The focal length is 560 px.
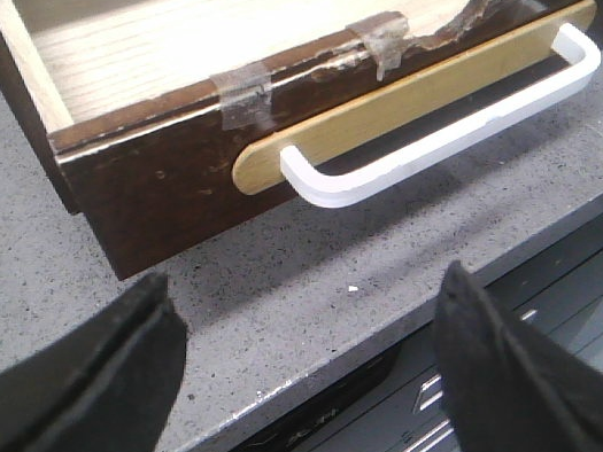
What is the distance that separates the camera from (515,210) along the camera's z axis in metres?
0.384

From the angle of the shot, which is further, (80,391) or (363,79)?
(363,79)

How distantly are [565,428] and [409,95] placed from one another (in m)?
0.182

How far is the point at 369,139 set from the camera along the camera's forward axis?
241 millimetres

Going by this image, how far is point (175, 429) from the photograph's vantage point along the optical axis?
30.8 centimetres

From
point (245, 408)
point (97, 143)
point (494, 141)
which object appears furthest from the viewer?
point (494, 141)

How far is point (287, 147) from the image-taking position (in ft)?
0.713

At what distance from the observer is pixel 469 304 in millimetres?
101

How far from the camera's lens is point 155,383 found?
102 millimetres

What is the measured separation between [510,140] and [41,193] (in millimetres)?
346

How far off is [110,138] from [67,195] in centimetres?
22.6

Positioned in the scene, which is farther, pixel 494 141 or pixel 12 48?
pixel 494 141

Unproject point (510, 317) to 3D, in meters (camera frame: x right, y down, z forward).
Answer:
(0.034, 0.015, 0.093)

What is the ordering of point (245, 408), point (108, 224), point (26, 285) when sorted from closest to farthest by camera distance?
point (108, 224) < point (245, 408) < point (26, 285)

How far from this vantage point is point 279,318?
343 mm

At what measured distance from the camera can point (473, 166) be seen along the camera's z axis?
16.06 inches

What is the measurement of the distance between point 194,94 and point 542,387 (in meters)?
0.145

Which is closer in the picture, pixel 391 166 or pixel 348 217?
pixel 391 166

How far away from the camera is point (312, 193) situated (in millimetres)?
212

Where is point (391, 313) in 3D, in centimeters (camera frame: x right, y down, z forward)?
(5.4, 5.3, 34.4)

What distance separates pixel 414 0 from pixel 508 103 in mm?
141

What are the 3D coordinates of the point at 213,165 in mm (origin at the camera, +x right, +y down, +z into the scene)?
(-33, -23, 210)

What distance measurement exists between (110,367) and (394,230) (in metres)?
0.307
